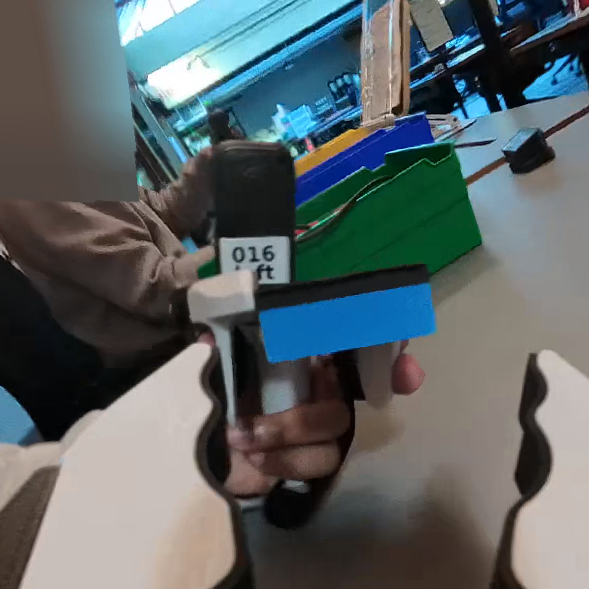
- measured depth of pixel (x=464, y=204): 55 cm.
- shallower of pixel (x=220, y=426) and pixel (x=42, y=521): Pixel (x=42, y=521).
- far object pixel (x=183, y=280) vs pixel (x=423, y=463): Pixel (x=183, y=280).
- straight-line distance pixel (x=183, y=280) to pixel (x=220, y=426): 102 cm.
